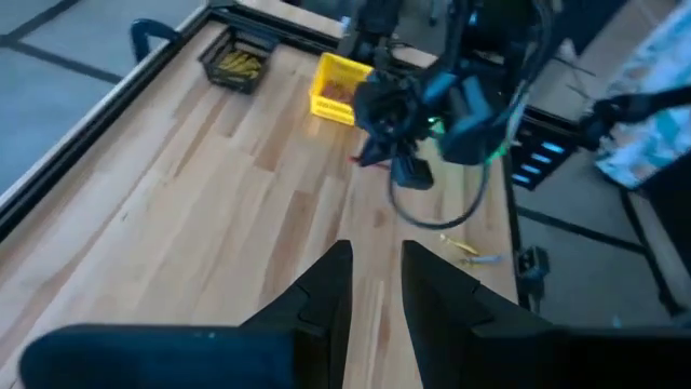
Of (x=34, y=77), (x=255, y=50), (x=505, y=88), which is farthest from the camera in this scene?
(x=34, y=77)

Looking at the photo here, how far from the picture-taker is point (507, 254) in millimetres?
620

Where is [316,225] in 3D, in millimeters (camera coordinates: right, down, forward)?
(-49, 44, 558)

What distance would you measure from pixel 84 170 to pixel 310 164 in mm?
343

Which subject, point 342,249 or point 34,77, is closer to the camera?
point 342,249

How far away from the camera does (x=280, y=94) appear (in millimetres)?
716

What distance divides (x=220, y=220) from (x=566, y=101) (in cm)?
290.3

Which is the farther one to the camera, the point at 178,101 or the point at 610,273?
the point at 610,273

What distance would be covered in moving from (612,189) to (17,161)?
318.0cm

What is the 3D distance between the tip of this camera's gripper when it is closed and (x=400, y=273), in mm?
453

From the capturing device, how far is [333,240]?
21.65 inches

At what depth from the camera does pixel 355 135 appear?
70.1 centimetres

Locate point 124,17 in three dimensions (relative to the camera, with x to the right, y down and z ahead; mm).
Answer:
(-1332, -1072, 2065)

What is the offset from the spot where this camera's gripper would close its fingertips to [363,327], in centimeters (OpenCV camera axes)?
(1.1, 16.1, 37.3)

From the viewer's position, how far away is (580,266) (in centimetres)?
180.6

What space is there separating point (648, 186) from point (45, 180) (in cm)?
281.3

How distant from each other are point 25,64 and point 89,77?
0.917 ft

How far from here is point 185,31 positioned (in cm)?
73.6

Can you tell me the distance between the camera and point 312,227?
55.5 cm

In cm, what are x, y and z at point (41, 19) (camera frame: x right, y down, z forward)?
(-166.5, -96.4, 188.5)

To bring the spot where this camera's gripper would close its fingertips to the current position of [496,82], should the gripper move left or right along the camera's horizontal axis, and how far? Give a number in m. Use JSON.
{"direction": "right", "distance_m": 0.137}

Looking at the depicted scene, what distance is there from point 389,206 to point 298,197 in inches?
6.27

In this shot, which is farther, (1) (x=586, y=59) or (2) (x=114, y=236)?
(1) (x=586, y=59)

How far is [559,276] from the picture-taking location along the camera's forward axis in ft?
5.672

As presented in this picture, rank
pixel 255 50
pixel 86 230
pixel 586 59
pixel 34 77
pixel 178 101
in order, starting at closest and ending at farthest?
pixel 86 230 < pixel 178 101 < pixel 255 50 < pixel 34 77 < pixel 586 59

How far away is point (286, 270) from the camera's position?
0.503 metres

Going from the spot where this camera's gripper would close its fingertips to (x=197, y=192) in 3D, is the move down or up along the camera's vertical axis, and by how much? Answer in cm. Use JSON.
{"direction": "up", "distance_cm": 2.6}
